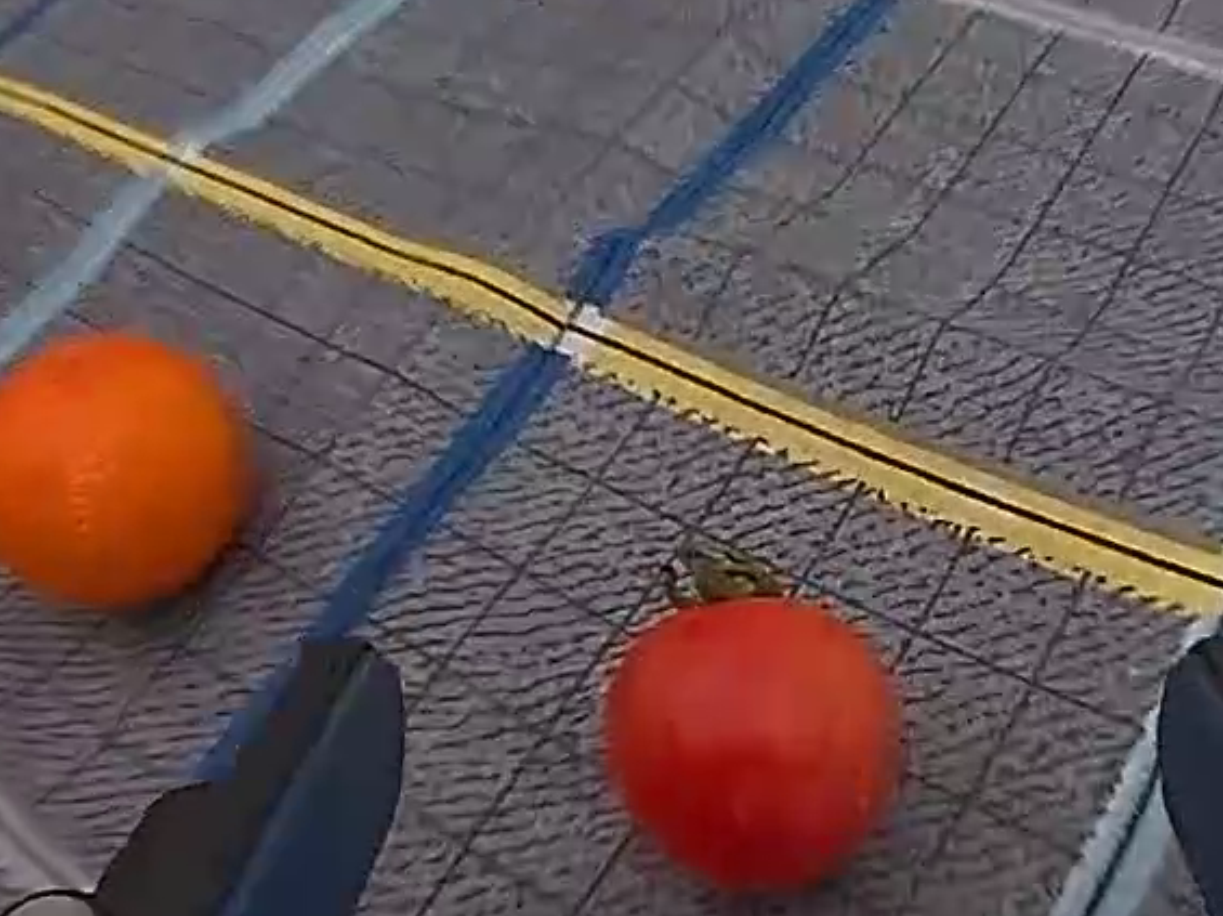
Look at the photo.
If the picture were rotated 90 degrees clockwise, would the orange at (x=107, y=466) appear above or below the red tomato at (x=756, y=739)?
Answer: above
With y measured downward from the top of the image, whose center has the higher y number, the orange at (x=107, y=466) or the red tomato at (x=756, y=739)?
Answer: the red tomato
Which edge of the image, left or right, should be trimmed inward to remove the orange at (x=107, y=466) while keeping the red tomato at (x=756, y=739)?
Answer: left
